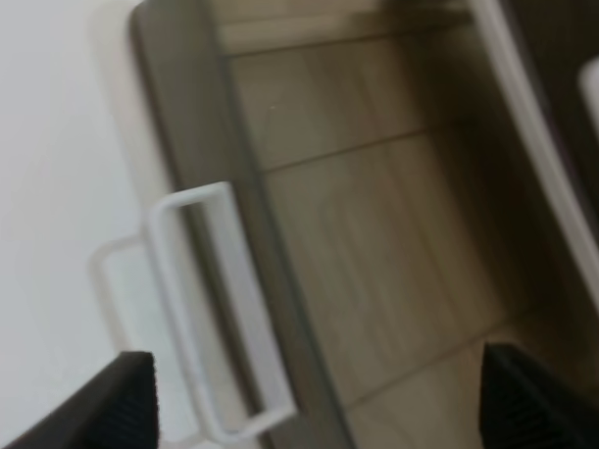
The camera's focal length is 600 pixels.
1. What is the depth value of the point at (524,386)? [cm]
about 9.8 cm
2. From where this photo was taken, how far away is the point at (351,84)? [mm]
about 380 mm
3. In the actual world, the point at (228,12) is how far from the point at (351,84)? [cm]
about 8.8 cm
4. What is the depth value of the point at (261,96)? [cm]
about 34.5 cm
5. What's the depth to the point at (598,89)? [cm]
about 21.1 cm
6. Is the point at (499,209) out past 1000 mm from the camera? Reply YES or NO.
NO
